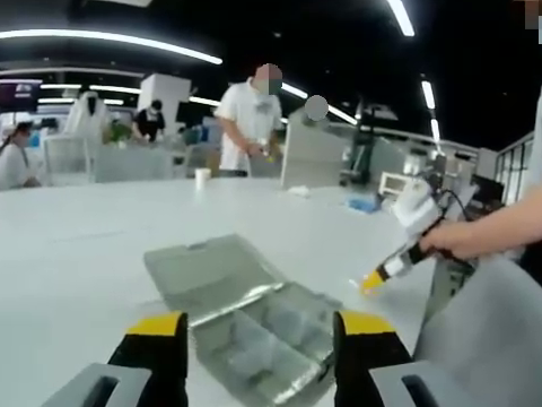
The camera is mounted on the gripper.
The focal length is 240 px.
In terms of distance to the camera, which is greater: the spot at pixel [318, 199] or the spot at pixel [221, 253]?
Between the spot at pixel [318, 199] and the spot at pixel [221, 253], the more distant from the lens is the spot at pixel [318, 199].
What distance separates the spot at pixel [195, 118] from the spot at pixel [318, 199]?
The spot at pixel [195, 118] and the spot at pixel [318, 199] sit about 11.0 feet from each other.
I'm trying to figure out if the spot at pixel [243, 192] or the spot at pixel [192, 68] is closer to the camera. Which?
The spot at pixel [243, 192] and the spot at pixel [192, 68] differ in depth, and the closer of them is the spot at pixel [243, 192].
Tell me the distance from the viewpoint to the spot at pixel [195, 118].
In camera coordinates, the spot at pixel [195, 118] has a depth of 12.5 feet.
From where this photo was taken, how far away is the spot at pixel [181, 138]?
The distance between the lens and the spot at pixel [181, 138] is 12.3 feet.
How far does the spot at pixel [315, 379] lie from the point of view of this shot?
The image puts the spot at pixel [315, 379] at a depth of 0.5 feet.
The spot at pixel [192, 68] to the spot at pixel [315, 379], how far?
The Euclidean distance from the spot at pixel [192, 68] to the spot at pixel [315, 379] measures 18.9 feet.
